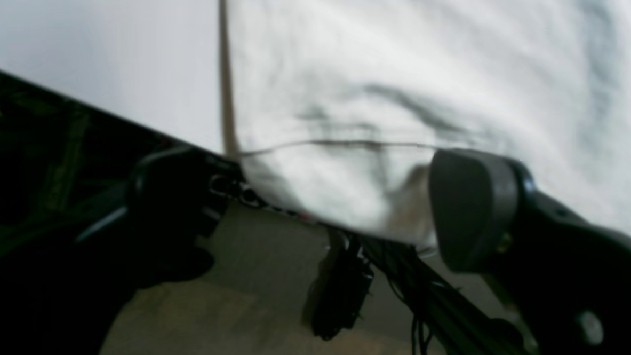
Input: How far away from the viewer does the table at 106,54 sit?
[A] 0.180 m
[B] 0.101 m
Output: [B] 0.101 m
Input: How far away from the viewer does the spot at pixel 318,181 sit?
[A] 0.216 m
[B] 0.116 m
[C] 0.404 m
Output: [B] 0.116 m
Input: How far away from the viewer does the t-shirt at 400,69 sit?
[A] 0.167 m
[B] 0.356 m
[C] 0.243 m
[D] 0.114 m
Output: [D] 0.114 m
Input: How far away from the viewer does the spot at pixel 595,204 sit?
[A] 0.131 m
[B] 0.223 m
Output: [A] 0.131 m
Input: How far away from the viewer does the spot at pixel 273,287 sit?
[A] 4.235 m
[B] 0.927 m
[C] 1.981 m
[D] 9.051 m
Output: [B] 0.927 m
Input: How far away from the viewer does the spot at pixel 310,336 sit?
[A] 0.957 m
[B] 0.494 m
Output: [A] 0.957 m
